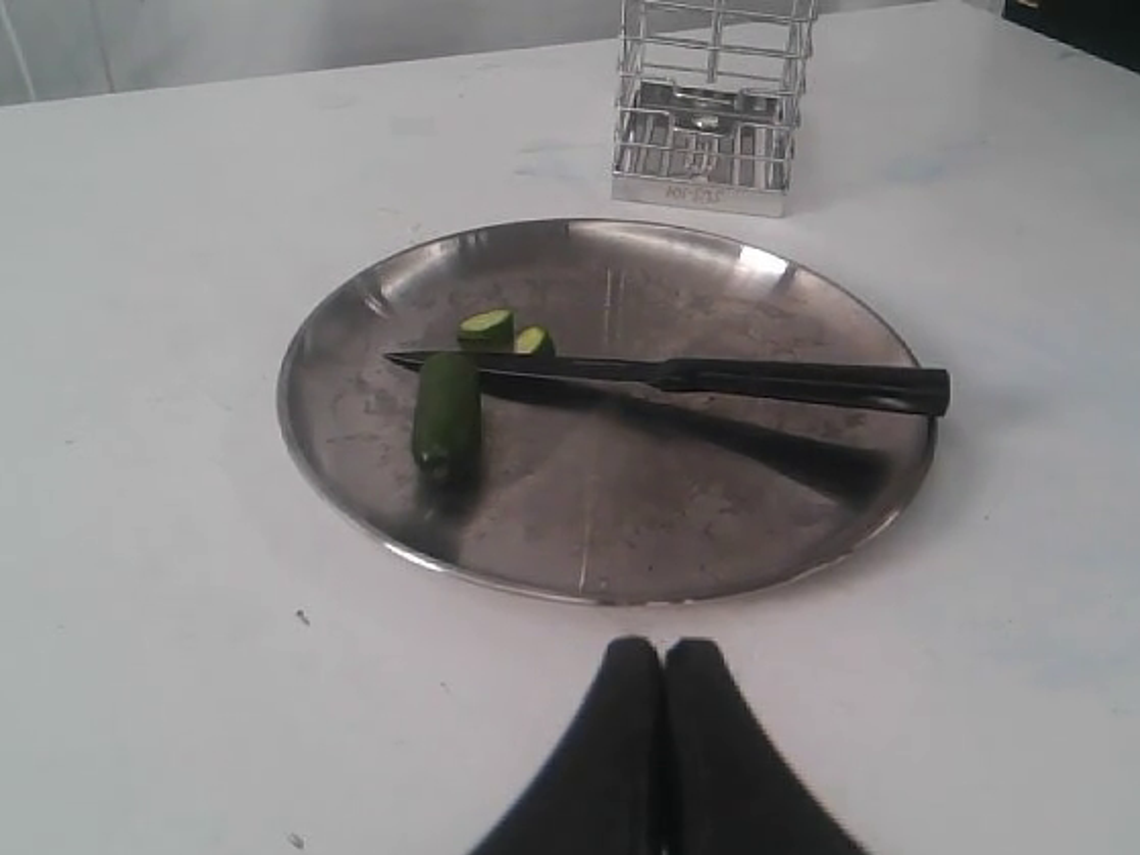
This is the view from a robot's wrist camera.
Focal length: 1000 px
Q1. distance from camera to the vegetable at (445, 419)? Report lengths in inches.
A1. I'd say 14.5 in.

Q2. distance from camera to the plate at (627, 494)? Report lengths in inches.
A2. I'd say 14.5 in.

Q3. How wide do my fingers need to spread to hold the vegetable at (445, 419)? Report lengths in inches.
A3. 0.9 in, roughly.

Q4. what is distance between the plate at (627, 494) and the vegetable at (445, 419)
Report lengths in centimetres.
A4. That's roughly 7.2 cm.

